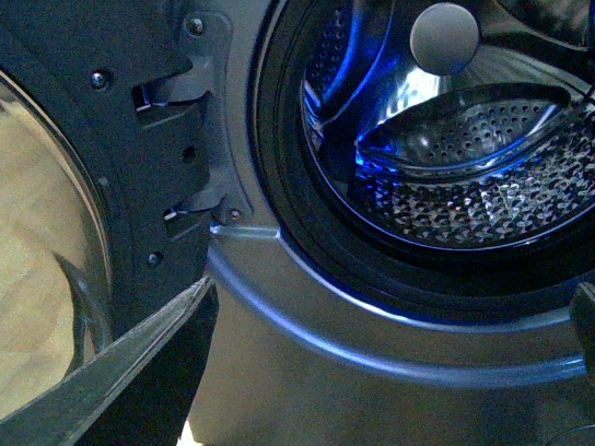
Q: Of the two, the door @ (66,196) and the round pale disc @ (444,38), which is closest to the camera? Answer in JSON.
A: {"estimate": "door"}
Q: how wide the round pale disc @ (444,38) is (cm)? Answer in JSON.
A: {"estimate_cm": 11.4}
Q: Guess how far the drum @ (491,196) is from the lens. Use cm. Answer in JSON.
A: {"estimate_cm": 60.4}
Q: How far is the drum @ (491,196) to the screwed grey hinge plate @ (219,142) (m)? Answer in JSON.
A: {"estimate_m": 0.403}
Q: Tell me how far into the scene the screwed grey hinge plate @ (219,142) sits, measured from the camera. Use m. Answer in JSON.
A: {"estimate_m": 0.332}
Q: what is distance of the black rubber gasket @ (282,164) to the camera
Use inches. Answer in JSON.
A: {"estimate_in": 13.8}
